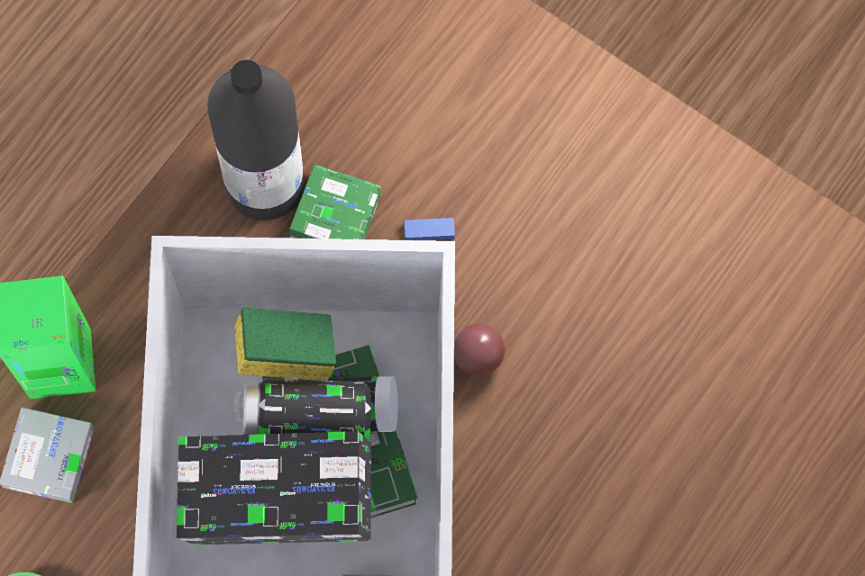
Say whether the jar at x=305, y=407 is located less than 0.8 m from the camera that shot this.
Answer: no
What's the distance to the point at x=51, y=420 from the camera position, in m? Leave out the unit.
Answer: 2.14
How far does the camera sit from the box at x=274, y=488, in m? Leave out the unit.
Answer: 1.92
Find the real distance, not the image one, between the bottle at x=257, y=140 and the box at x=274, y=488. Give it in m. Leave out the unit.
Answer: 0.35
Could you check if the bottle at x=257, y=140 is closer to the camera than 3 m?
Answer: yes
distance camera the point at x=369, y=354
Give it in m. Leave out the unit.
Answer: 2.16
